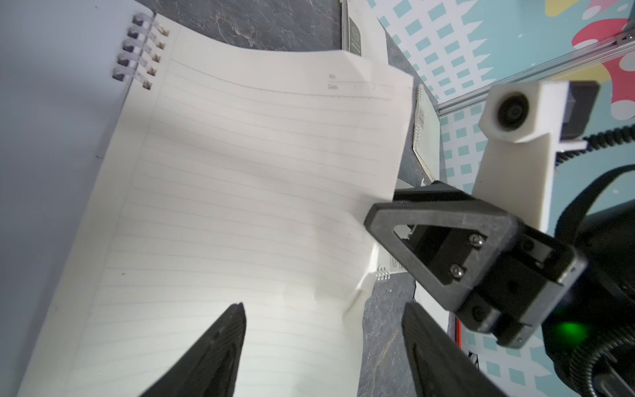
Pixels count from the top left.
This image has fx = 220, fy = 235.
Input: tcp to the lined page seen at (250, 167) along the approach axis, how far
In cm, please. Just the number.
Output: 11.3
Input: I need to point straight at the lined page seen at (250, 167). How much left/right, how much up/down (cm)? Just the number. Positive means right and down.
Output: (-5.9, -2.2)
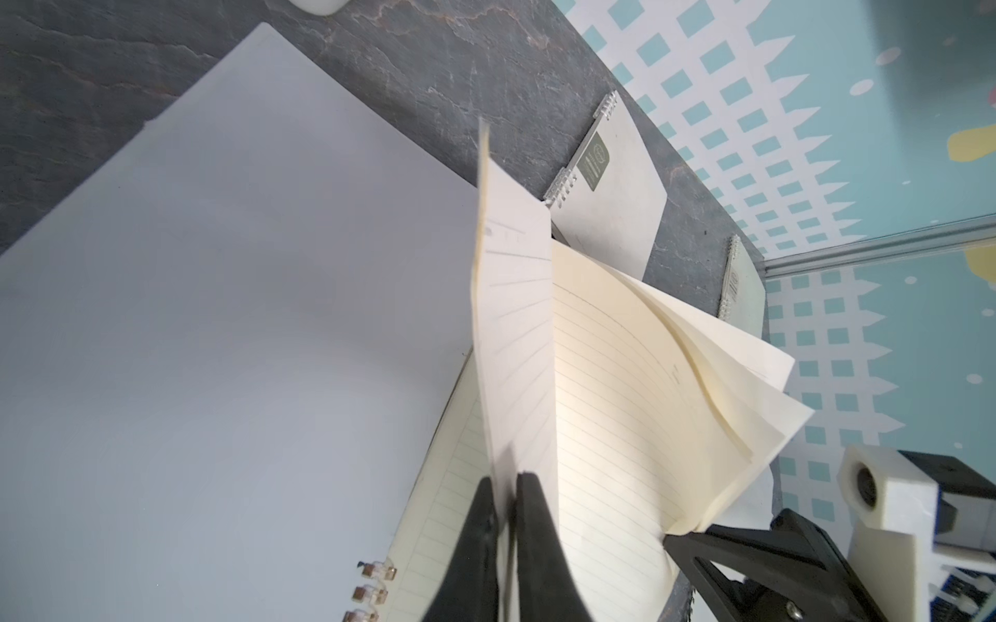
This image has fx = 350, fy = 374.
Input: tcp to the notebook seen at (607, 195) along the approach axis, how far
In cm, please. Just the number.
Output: 30.7
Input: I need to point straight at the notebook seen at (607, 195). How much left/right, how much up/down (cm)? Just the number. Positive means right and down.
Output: (+10.9, -1.7)
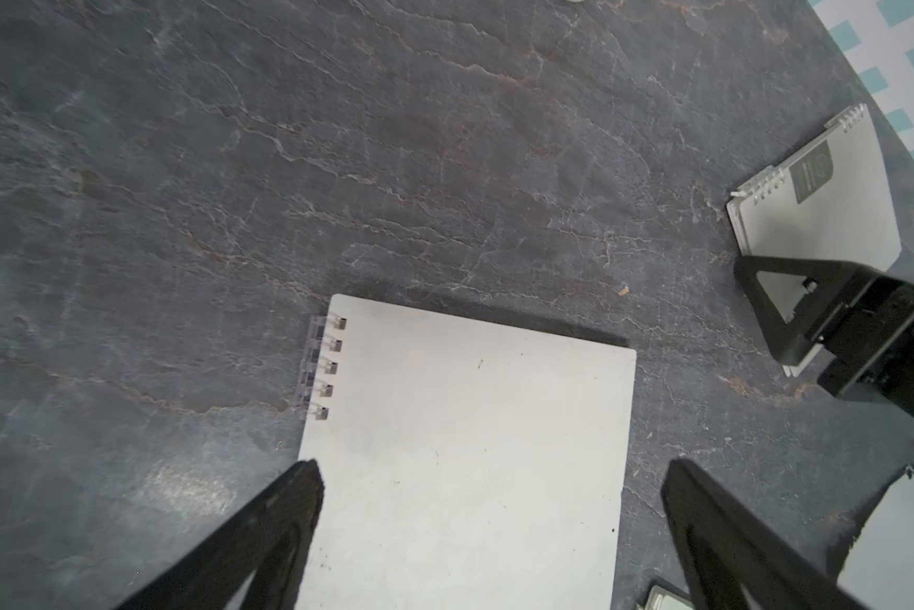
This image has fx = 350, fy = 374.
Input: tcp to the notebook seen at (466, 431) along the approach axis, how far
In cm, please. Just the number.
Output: 7.0
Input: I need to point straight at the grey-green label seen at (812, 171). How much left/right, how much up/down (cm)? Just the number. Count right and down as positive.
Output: (+28.7, -3.3)
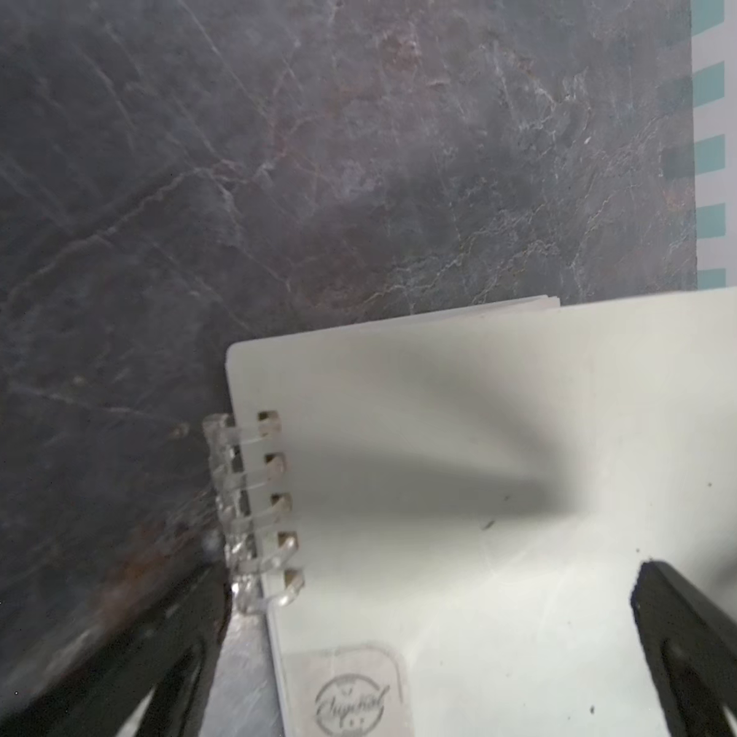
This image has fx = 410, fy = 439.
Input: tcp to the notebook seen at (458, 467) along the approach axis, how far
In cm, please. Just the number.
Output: 2.3
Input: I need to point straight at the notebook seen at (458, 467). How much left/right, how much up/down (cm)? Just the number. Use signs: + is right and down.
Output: (+0.9, -1.5)
